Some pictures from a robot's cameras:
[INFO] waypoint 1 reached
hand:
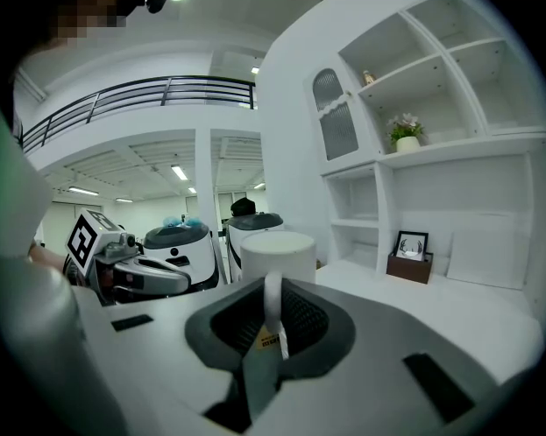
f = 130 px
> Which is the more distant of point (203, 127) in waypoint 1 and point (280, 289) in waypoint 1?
Point (203, 127) in waypoint 1
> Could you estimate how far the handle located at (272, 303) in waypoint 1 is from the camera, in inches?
3.9 inches
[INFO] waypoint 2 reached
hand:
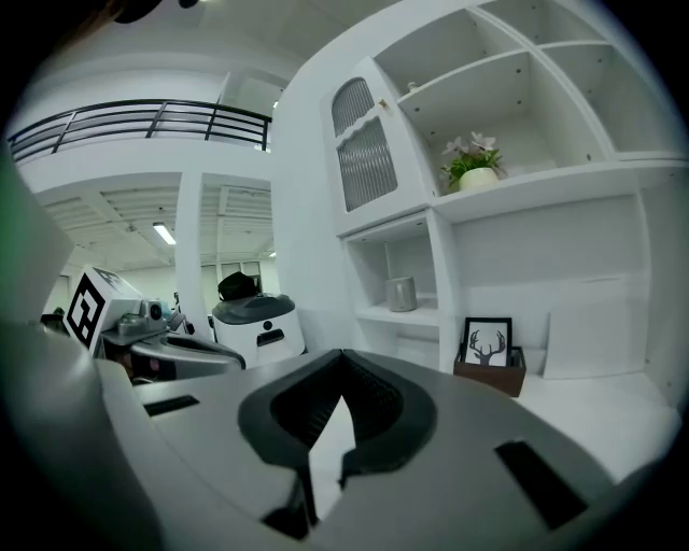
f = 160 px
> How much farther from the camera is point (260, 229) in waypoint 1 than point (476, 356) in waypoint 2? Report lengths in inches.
29.0 inches
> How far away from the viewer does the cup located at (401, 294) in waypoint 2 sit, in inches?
16.5 inches
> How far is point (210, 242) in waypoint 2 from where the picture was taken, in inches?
133.5 inches
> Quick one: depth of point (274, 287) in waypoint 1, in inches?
4.0 inches
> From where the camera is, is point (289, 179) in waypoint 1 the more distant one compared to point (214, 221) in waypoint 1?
No
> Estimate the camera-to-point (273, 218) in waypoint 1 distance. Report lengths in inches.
48.4 inches
